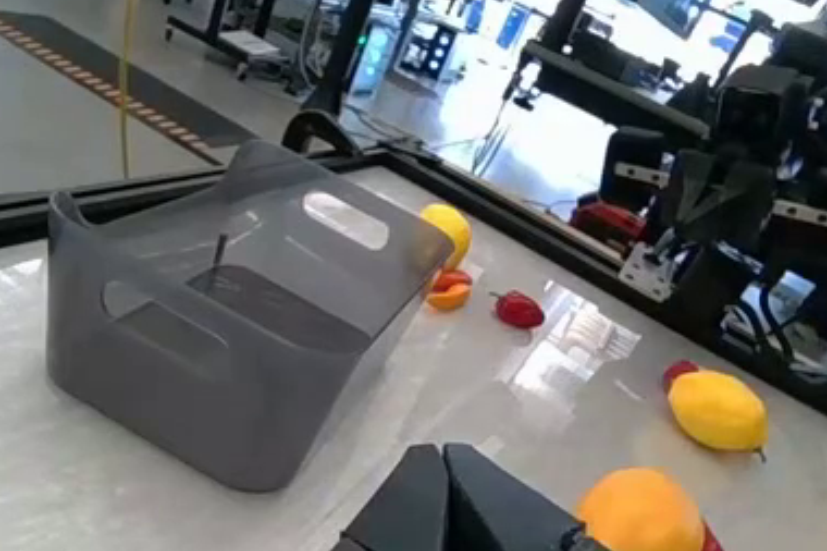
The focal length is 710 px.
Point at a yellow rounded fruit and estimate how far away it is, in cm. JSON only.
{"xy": [719, 408], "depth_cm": 49.0}
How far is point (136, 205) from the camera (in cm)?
45.7
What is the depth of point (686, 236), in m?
0.48
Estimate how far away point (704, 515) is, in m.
0.42
